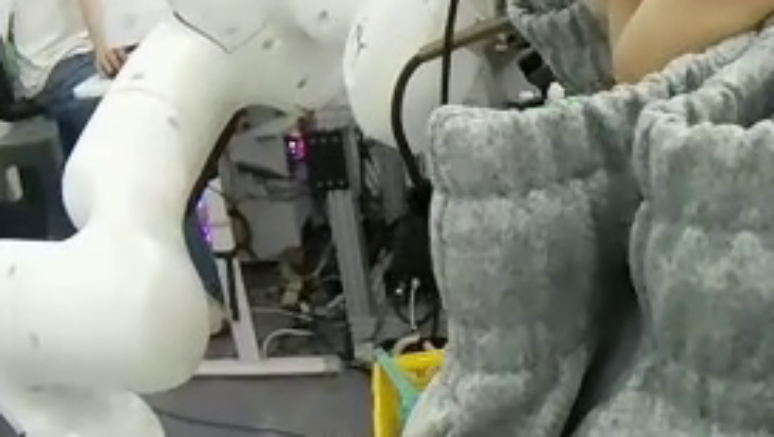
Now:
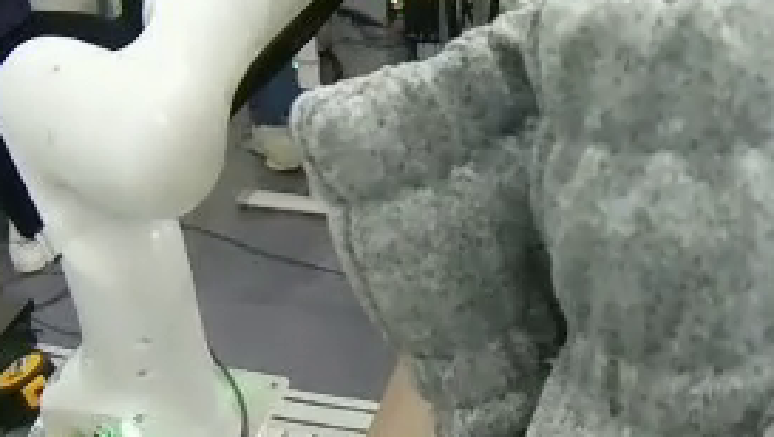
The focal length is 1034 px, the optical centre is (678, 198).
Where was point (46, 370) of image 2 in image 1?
out of view
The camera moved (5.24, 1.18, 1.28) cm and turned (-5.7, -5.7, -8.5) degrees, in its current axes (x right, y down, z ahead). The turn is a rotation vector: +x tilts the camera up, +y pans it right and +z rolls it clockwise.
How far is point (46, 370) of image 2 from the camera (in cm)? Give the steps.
In image 1: out of view, so can't triangulate
Estimated depth ≈ 87.4 cm
